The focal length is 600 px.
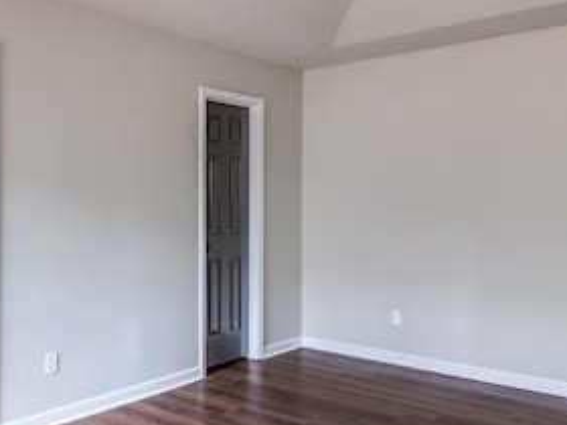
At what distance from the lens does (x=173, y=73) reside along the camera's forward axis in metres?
4.27

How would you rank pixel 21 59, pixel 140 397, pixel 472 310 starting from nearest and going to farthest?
pixel 21 59
pixel 140 397
pixel 472 310

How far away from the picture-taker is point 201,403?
3958mm

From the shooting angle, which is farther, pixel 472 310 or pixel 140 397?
pixel 472 310

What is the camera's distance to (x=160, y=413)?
3729mm

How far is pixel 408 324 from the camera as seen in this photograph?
508cm

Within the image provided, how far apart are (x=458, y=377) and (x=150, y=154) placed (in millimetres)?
2893

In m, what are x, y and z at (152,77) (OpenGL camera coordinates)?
(-0.92, 0.93, -4.11)

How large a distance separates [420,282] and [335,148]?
137 centimetres

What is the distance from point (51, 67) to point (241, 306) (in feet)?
8.44

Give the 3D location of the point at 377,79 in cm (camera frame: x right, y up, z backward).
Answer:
(76, 111, -524)

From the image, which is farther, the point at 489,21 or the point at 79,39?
the point at 489,21

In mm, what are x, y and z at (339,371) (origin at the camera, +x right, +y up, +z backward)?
(418, -1270, -4854)

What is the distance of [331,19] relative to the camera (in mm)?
4486

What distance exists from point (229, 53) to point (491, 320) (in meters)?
2.85

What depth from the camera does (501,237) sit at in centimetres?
470

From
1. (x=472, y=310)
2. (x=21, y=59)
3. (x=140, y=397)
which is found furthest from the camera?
(x=472, y=310)

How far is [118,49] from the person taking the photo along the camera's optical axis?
385cm

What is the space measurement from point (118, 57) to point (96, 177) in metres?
0.81

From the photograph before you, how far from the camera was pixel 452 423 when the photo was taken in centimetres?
380

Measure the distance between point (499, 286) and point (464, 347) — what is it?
21.5 inches

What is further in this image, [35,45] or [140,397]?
[140,397]

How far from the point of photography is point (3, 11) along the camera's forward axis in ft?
10.5
